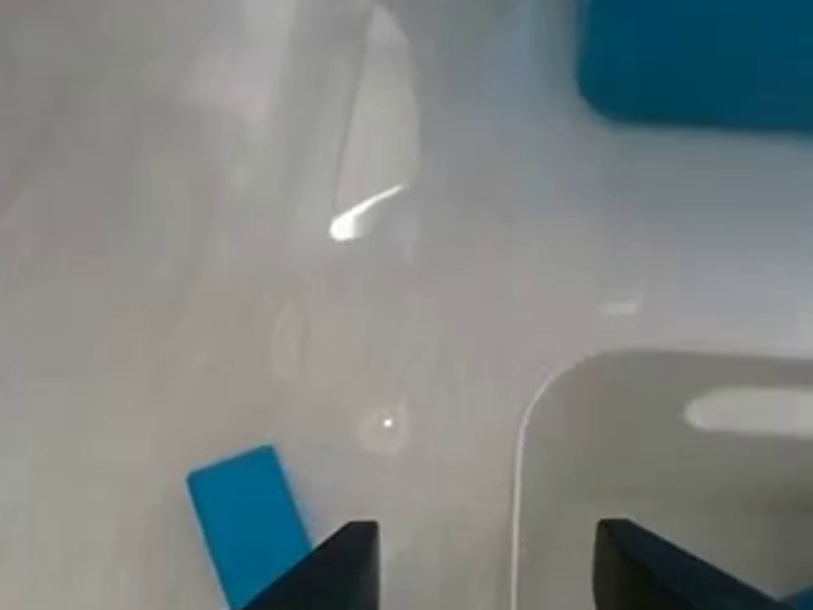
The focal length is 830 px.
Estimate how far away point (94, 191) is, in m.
0.264
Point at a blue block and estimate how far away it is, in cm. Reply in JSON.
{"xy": [249, 525], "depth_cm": 20.7}
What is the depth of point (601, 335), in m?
0.248
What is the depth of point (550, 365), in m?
0.244
